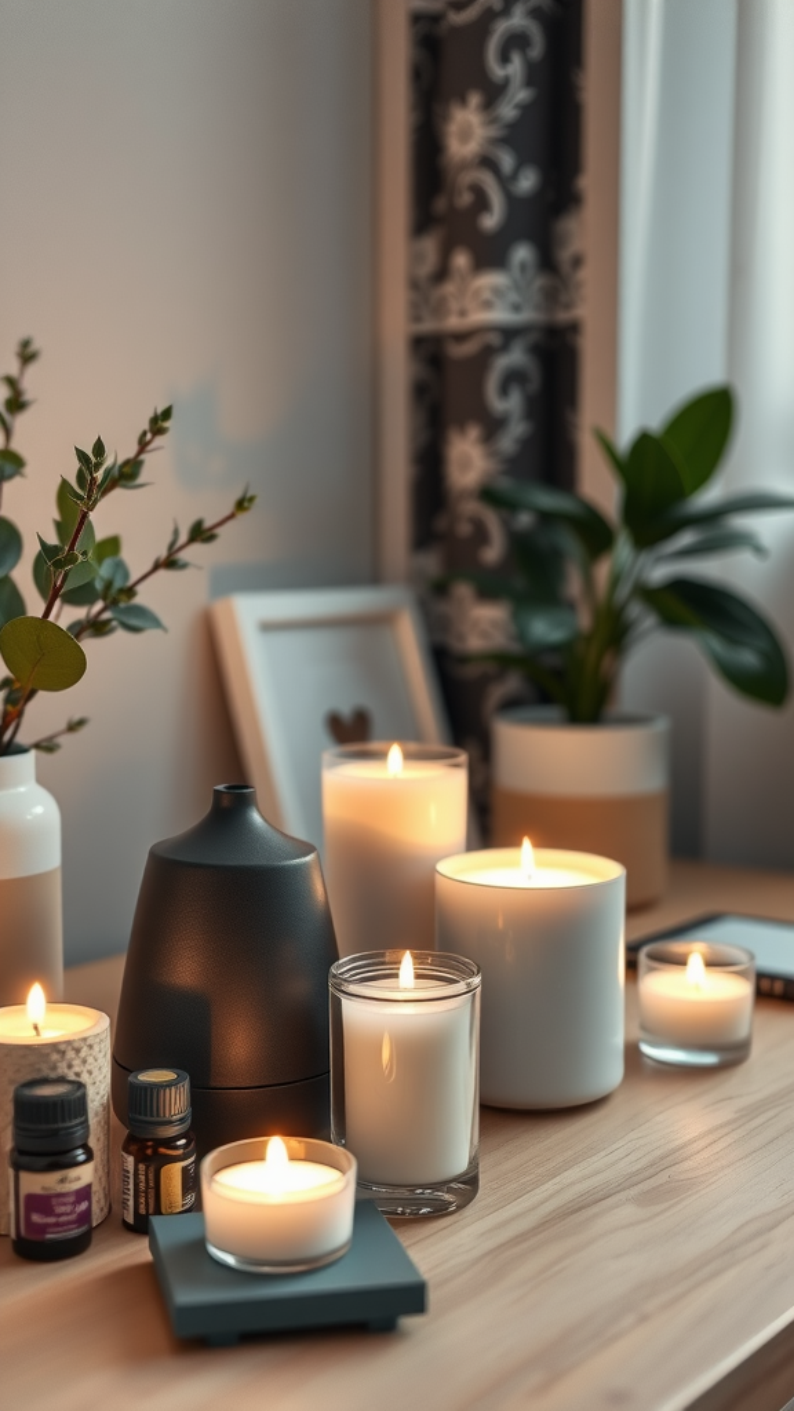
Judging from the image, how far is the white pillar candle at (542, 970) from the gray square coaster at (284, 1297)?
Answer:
~8.8in
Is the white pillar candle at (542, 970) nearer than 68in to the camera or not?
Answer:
Yes
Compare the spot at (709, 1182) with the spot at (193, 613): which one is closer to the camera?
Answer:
The spot at (709, 1182)
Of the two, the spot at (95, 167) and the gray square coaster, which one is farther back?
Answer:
The spot at (95, 167)
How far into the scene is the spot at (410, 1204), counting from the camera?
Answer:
~35.0in
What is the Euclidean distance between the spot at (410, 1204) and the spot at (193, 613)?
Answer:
~19.3in
